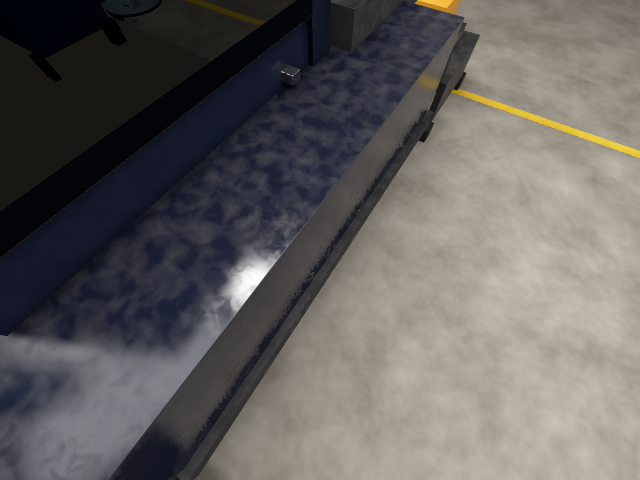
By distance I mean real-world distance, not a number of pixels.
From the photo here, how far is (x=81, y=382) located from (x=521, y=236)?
183.0 cm

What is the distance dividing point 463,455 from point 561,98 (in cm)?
244.7

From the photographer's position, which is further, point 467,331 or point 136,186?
point 467,331

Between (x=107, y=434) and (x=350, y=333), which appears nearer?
(x=107, y=434)

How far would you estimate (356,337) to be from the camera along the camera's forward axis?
1.227m

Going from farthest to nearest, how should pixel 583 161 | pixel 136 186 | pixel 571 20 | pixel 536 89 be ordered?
pixel 571 20, pixel 536 89, pixel 583 161, pixel 136 186

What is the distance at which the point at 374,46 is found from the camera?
924mm

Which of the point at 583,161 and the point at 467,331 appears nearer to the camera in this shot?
the point at 467,331

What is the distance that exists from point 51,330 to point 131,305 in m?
0.142

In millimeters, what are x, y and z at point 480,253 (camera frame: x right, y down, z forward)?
(849, 71, 1415)

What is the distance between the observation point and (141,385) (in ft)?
1.496

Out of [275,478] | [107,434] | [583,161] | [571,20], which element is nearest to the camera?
[107,434]

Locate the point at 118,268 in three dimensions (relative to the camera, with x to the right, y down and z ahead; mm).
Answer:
(-418, 59, 554)

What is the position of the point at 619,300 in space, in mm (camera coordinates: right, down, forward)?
(1452, 293, 1296)

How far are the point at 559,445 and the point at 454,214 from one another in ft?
3.529

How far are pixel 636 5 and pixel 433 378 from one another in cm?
415.6

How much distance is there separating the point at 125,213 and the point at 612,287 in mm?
2035

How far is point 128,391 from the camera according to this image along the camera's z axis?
0.452m

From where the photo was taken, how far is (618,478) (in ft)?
3.260

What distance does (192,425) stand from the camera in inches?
23.81

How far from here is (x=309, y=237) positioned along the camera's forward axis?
26.52 inches

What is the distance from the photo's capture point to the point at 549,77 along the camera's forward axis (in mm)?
2102

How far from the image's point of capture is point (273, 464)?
1.020m
